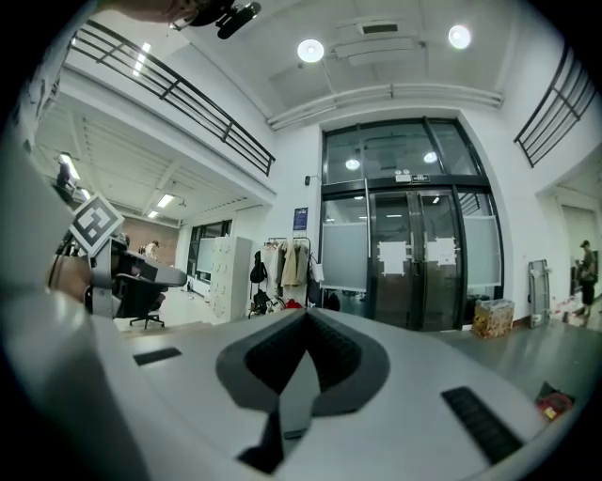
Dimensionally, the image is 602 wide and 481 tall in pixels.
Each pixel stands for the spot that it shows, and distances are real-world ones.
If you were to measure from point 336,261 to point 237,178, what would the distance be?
2.319 meters

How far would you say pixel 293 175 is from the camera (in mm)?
2984

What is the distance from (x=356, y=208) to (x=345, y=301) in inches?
69.59

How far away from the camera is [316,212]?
2.682 meters

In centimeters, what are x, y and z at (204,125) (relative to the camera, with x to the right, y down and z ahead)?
(-175.8, -204.2, 172.5)

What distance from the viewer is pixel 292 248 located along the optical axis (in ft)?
7.247

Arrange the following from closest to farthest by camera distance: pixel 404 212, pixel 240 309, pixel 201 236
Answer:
pixel 404 212, pixel 240 309, pixel 201 236

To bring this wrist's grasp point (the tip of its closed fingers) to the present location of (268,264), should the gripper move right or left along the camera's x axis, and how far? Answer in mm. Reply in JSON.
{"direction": "left", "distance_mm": 703}

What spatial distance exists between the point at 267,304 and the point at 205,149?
2667mm

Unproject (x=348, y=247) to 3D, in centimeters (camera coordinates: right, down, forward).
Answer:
(78.1, 8.0, 257.4)

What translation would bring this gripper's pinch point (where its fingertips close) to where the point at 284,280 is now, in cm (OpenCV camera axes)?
(-31.1, 49.1, 191.5)

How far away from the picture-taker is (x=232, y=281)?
2676 mm

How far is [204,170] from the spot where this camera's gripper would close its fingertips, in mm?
2518

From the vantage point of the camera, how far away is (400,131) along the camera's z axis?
7.979ft

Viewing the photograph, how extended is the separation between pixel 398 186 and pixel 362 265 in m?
1.598

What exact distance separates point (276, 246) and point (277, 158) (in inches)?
95.47

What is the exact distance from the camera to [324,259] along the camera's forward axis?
274.5 centimetres

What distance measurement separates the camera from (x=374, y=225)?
7.855 feet

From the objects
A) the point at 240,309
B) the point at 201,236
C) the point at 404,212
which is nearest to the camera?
the point at 404,212

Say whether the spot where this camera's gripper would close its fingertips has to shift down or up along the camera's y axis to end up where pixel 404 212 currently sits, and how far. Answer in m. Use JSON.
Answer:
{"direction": "up", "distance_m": 0.592}

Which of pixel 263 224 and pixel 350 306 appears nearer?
pixel 350 306

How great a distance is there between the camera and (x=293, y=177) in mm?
2976

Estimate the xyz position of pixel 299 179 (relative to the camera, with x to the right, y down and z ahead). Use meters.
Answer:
(-0.144, -1.354, 2.880)

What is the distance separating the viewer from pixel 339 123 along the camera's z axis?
114.92 inches

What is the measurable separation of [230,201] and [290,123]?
272.3 centimetres

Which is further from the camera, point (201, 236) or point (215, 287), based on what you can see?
point (201, 236)
